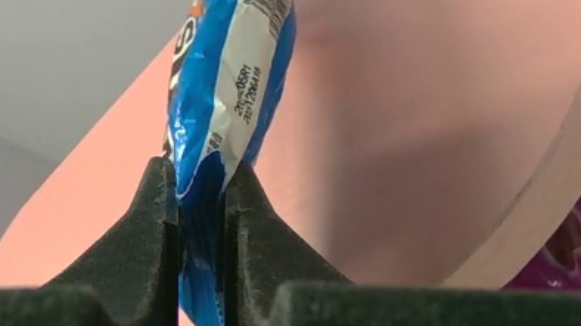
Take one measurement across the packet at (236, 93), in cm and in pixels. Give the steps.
Real size ≈ 2.3 cm
Edges: (170, 77), (276, 104)
Size in pixels = sqrt((276 - 170)^2 + (104 - 77)^2) = 109 px
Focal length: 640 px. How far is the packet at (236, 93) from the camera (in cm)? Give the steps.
Depth = focal length * real size / size in pixels = 640 * 2.3 / 109 = 13.5 cm
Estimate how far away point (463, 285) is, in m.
0.132
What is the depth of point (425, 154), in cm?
15.1
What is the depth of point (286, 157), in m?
0.194
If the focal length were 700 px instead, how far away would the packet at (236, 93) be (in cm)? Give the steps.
Depth = focal length * real size / size in pixels = 700 * 2.3 / 109 = 14.8 cm
